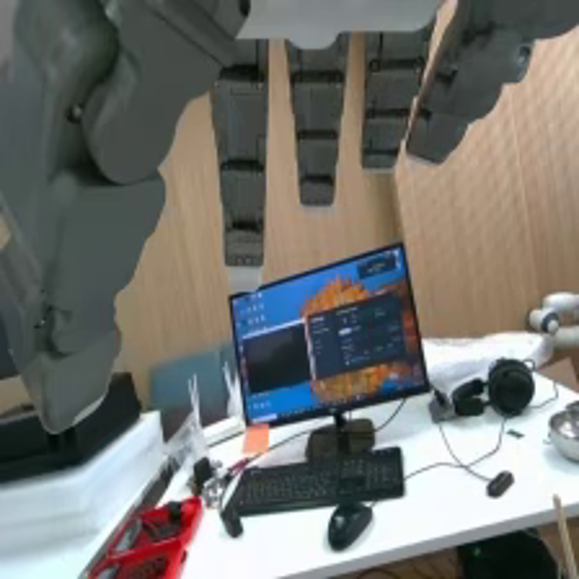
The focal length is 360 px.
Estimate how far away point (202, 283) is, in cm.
284.2
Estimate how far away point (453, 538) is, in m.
0.65
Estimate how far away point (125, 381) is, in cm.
123.1
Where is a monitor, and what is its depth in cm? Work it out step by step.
Pixel: (337, 339)
Opposite edges: (238, 355), (416, 320)
Size in pixels = sqrt((416 - 238)^2 + (355 - 320)^2) = 181 px
Actual size: about 54.1 cm
Distance = focal length * actual size / size in pixels = 360 * 54.1 / 181 = 107.6 cm
